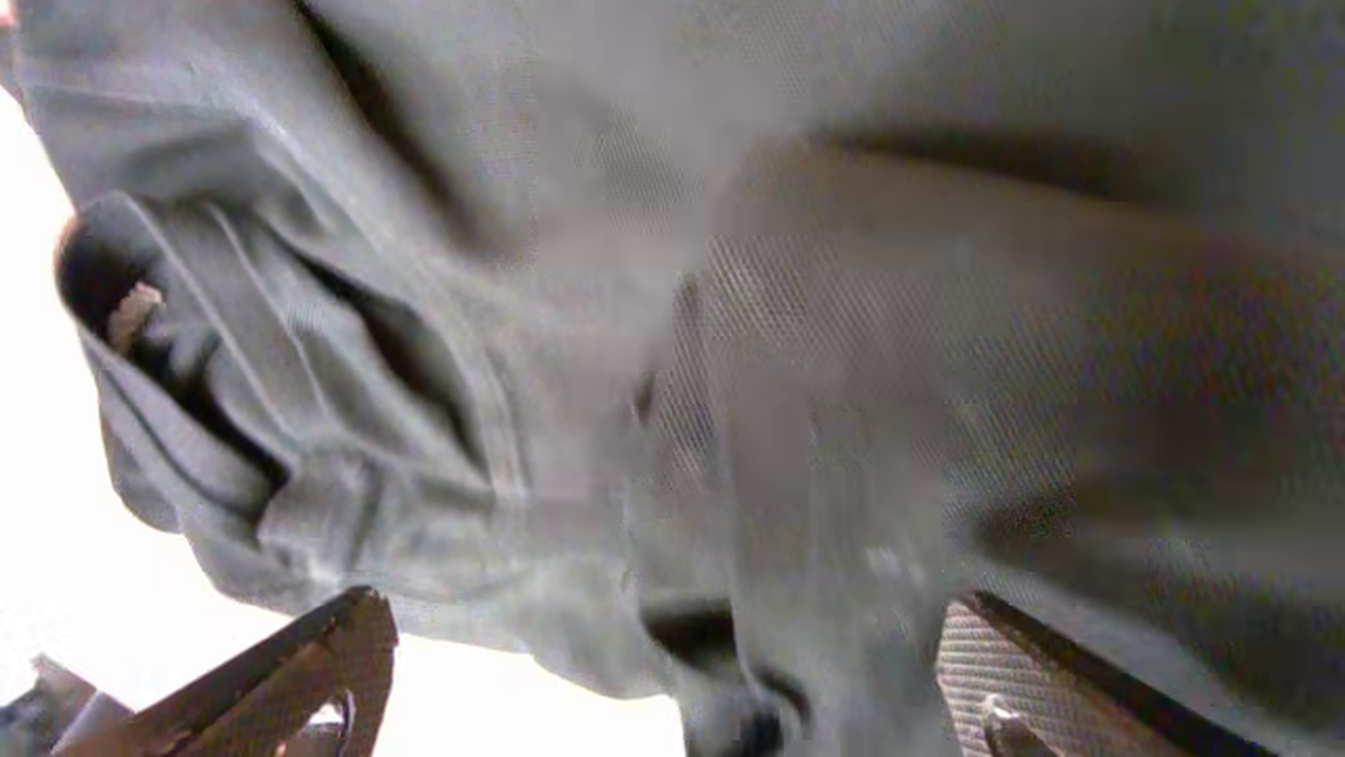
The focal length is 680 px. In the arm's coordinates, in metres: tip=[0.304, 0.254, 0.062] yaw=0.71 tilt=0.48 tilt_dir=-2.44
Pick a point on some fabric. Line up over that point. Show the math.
Fabric: pixel (614, 366)
Spot straight below the gripper: (730, 535)
Gap right in the image ≈ -0.043 m
Gap up in the image ≈ 0.008 m
Image right, in the arm's axes = (cos(yaw), sin(yaw)) = (cos(0.71), sin(0.71)) = (0.758, 0.652)
Image up, in the arm's axes = (-sin(yaw), cos(yaw)) = (-0.652, 0.758)
Move = gap right * image right + gap up * image up = -0.043 * (0.758, 0.652) + 0.008 * (-0.652, 0.758) = (-0.038, -0.022) m
New position = tip + move = (0.304, 0.254) + (-0.038, -0.022) = (0.266, 0.232) m
Length of the move = sqrt((-0.038)^2 + (-0.022)^2) = 0.044 m
Lined up before the move (within 0.02 m)? 0.044 >= 0.02, so no
